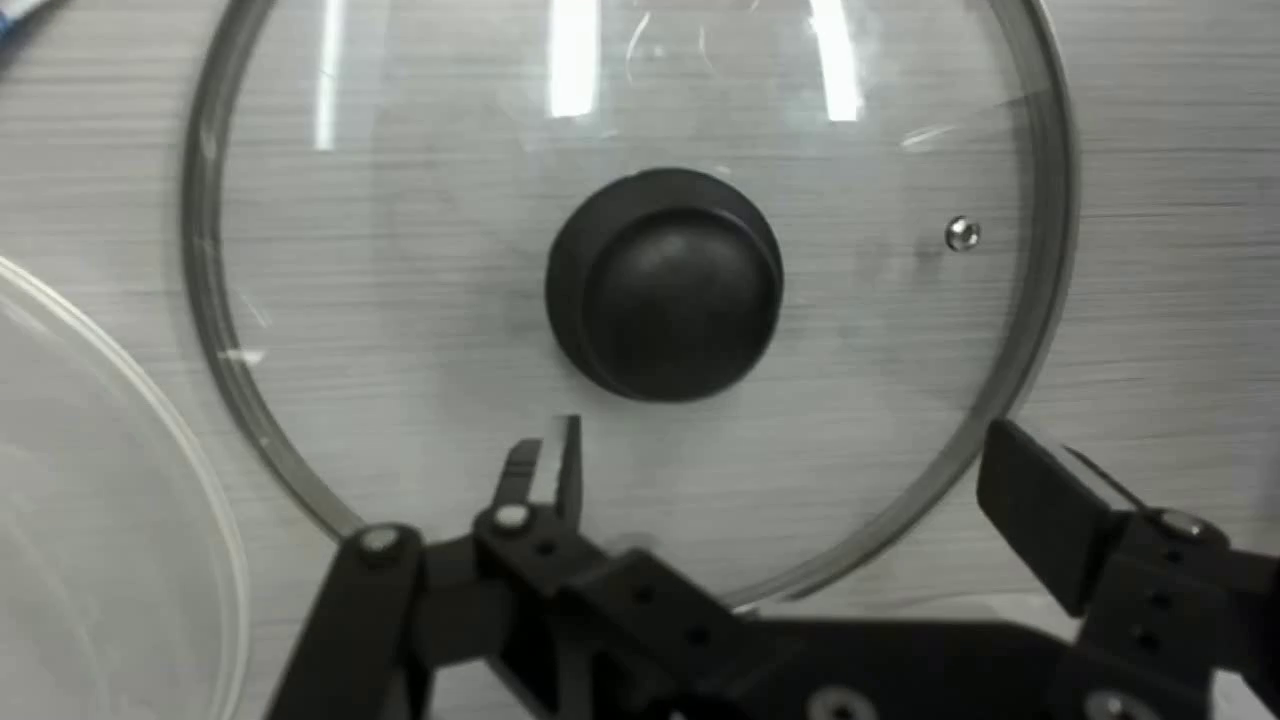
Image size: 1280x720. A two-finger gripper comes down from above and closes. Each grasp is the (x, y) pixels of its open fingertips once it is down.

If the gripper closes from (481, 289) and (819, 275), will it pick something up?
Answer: Yes

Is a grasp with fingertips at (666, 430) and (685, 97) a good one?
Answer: Yes

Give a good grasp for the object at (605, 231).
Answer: [[525, 352], [787, 195]]

